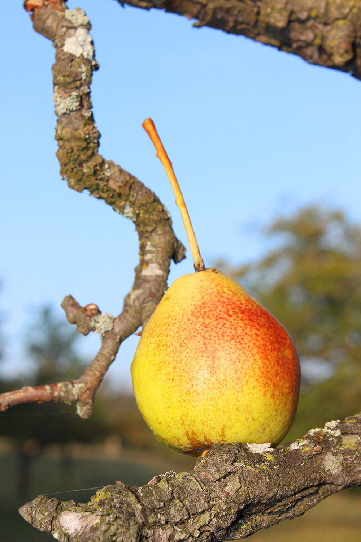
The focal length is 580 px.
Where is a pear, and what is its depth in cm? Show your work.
Pixel: (212, 360)
Edges: (150, 119), (234, 442)
Span in the image = sqrt((234 - 150)**2 + (442 - 119)**2) = 334 px
True span ~ 11.5 cm
Depth = focal length * true span / span in the image = 580 * 11.5 / 334 = 20.0 cm
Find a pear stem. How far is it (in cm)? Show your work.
Pixel: (176, 191)
Edges: (148, 119), (203, 270)
Span in the image = sqrt((203 - 148)**2 + (270 - 119)**2) = 161 px
True span ~ 6.6 cm
Depth = focal length * true span / span in the image = 580 * 6.6 / 161 = 23.8 cm
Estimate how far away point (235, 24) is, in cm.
26.3
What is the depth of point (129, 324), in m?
0.275
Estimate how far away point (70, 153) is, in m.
0.274
